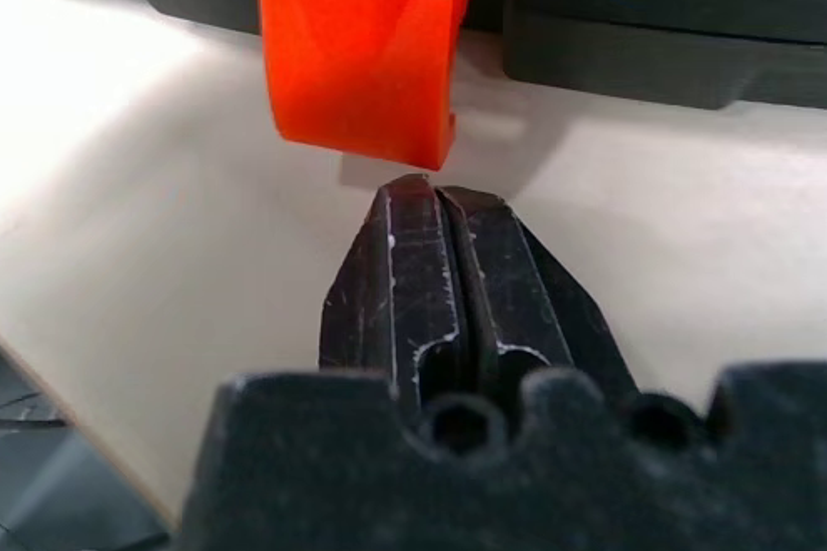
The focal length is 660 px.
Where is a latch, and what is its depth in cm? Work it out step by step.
Location: (361, 29)
Edge pixels: (259, 22), (455, 46)
Apparent size = sqrt((455 - 259)^2 + (46 - 22)^2) = 197 px
Actual size: about 2.6 cm
Depth = focal length * actual size / apparent size = 660 * 2.6 / 197 = 8.7 cm
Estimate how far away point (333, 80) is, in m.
0.088
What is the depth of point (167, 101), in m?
0.132
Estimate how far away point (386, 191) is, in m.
0.097
